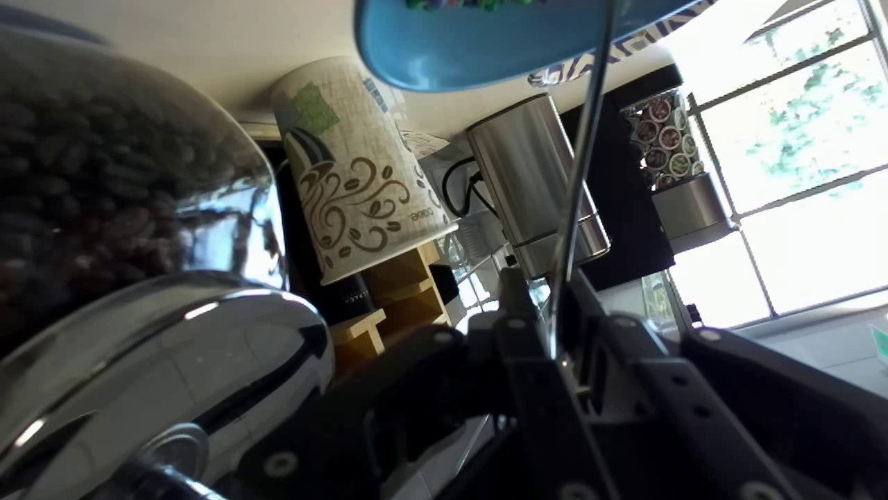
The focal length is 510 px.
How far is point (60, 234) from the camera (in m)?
0.11
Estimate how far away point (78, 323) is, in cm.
10.5
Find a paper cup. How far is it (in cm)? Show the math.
Position in the image: (361, 173)
Opposite edges: (309, 63), (390, 258)
Span in pixels = √((390 - 309)² + (258 - 63)²) = 211 px
Physical span ≈ 11.4 cm
Depth = focal length · physical span / span in pixels = 510 · 11.4 / 211 = 27.6 cm
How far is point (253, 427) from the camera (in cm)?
16.6
